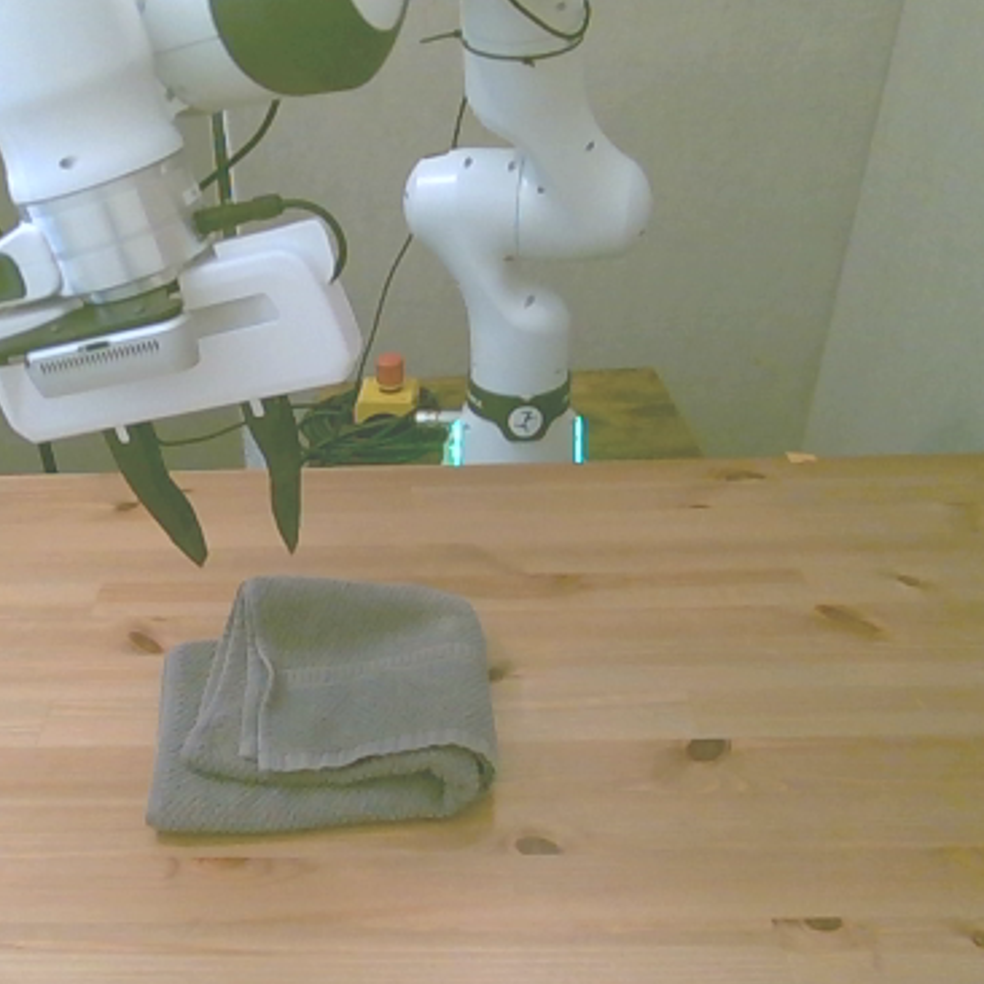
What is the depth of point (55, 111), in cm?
46.1
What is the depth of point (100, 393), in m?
0.561
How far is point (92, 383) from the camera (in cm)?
55.8
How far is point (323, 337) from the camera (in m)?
0.523
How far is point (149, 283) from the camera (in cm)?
51.5
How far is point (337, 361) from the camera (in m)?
0.530
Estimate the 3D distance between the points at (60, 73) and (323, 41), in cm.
11.7
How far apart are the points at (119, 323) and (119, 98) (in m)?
0.112
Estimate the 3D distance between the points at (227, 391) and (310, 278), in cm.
7.8
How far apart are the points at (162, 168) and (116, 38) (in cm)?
5.7
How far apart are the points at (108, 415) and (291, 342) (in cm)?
11.5
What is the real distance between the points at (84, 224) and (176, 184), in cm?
4.9
